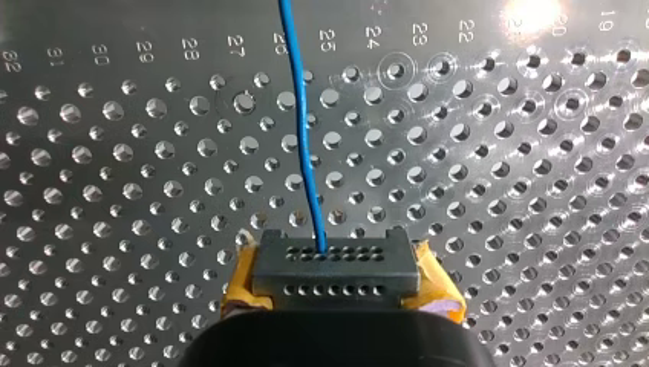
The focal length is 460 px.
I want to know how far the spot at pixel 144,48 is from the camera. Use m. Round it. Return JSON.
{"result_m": 0.20}

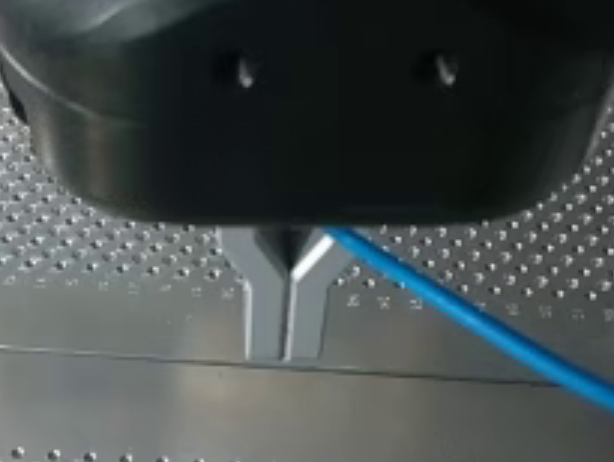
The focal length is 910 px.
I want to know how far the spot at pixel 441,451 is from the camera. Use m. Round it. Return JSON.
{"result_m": 0.51}

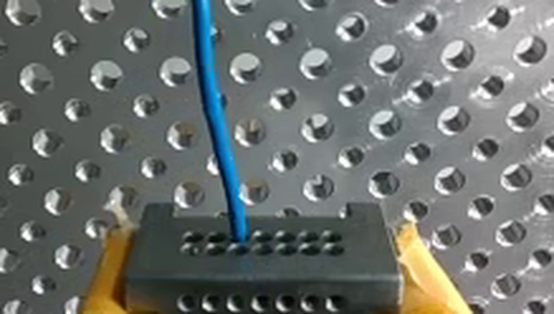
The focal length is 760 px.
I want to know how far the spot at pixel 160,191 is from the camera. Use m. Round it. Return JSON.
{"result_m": 0.23}

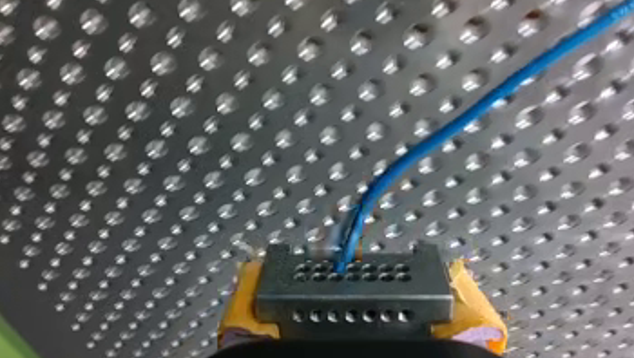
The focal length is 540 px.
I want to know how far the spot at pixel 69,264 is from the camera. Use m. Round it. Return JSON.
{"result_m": 0.31}

